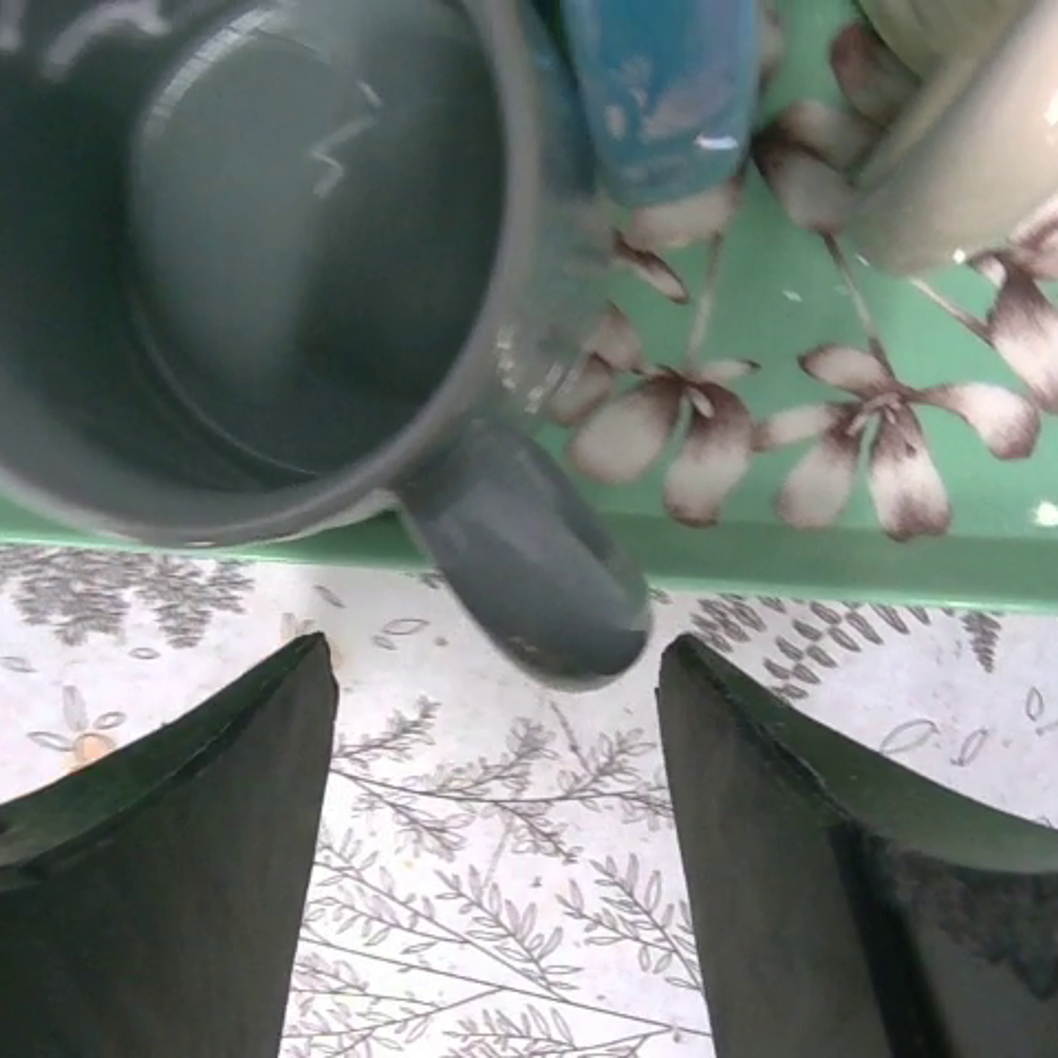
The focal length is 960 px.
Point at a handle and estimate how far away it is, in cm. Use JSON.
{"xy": [549, 589], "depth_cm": 12.3}
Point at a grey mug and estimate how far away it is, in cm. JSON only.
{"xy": [168, 331], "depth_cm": 16.5}
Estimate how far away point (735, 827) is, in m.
0.102
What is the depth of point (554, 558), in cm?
12.3
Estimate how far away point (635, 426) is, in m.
0.192
